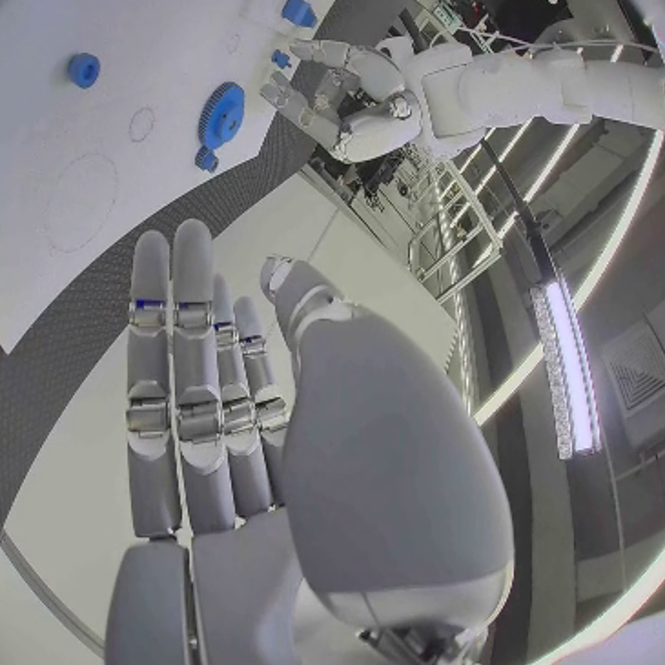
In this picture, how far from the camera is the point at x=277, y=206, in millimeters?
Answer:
1024 mm
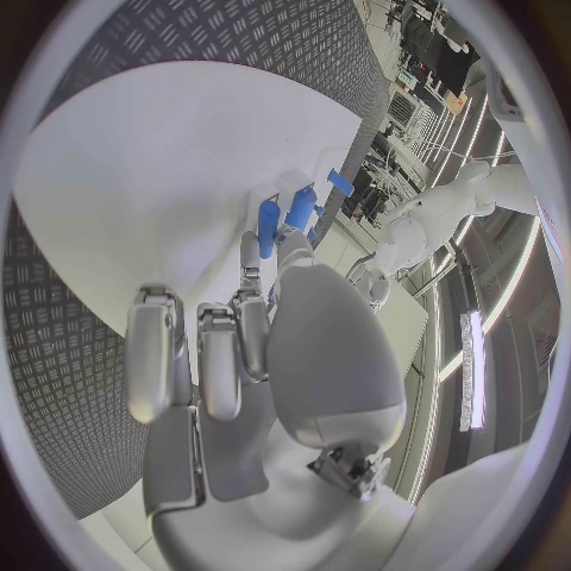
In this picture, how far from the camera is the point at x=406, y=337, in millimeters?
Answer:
1100 mm
